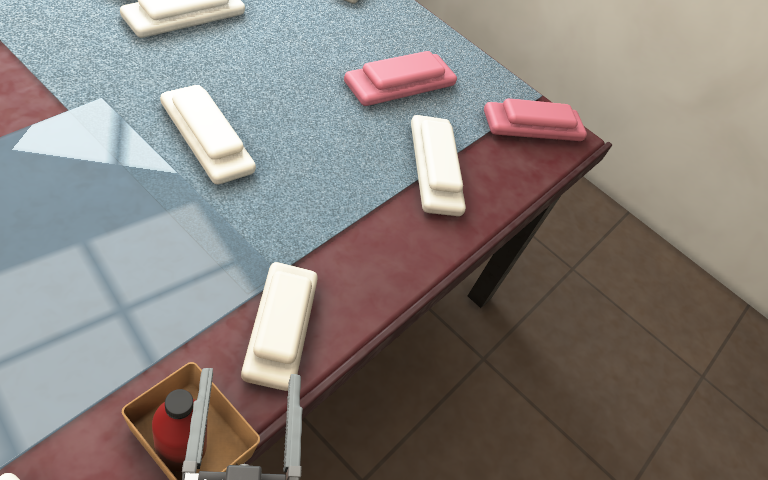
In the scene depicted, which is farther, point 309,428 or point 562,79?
point 562,79

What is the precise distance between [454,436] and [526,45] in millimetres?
1527

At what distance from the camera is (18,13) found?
1.39 meters

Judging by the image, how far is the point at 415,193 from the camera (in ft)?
4.42

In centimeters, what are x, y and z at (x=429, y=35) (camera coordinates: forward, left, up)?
(169.1, -11.8, 53.0)

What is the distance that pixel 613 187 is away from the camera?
101.90 inches

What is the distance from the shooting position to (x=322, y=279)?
1166 mm

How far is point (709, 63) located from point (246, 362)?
72.73 inches

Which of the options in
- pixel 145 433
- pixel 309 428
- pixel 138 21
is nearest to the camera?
pixel 145 433

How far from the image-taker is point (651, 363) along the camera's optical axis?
7.103 ft

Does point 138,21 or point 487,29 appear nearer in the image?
point 138,21

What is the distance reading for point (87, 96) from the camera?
1289 millimetres

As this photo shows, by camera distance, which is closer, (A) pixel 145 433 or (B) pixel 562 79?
(A) pixel 145 433

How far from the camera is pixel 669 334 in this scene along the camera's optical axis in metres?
2.26

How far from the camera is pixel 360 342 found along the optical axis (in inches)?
43.64

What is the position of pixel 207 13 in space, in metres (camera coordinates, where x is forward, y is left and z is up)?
(1.488, 0.402, 0.516)

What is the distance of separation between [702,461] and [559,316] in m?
0.60

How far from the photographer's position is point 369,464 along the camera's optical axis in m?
1.74

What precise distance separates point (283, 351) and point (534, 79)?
193.5cm

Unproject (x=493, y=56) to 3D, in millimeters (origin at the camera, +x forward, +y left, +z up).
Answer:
(2670, -448, 751)

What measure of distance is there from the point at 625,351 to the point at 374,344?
1.35 metres

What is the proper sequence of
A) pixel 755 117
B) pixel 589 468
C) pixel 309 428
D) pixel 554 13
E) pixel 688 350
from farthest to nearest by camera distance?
pixel 554 13, pixel 688 350, pixel 755 117, pixel 589 468, pixel 309 428

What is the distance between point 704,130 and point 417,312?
5.131ft
